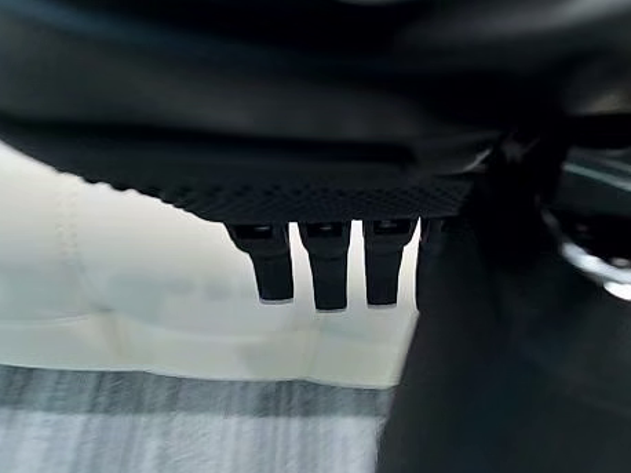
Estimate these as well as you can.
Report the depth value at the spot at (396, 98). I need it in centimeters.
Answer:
It's about 5 centimeters away.
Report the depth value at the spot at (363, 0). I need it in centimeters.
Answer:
It's about 5 centimeters away.
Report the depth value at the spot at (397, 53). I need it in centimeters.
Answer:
It's about 5 centimeters away.
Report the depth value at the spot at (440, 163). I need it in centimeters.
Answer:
It's about 7 centimeters away.
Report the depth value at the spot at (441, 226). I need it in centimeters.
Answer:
It's about 11 centimeters away.
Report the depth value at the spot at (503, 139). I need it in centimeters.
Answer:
It's about 6 centimeters away.
